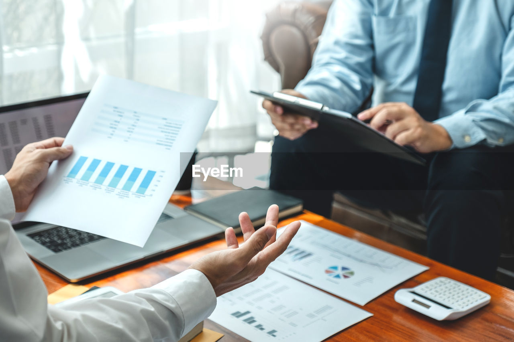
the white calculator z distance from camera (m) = 1.26
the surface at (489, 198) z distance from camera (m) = 1.65
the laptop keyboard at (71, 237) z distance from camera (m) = 1.44
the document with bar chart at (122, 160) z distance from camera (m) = 1.28
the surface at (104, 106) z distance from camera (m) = 1.34
